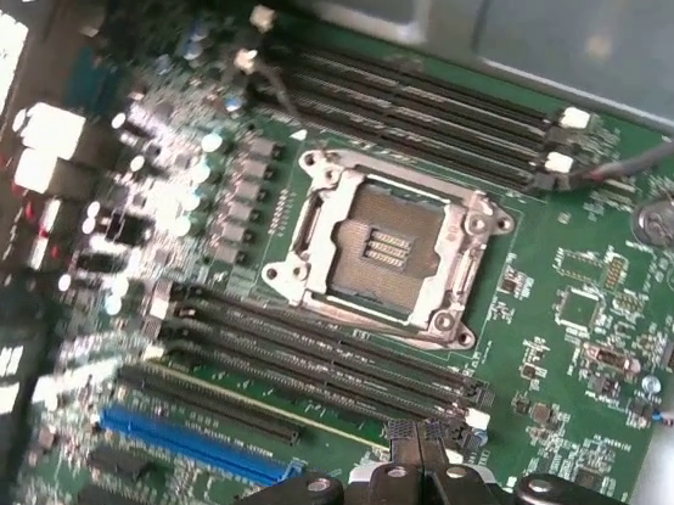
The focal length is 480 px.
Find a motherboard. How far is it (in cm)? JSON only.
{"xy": [325, 248], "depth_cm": 21.9}
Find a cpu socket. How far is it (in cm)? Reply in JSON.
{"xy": [391, 241], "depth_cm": 22.2}
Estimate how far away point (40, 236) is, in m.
0.216
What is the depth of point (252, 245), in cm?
22.7
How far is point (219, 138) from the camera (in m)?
0.222
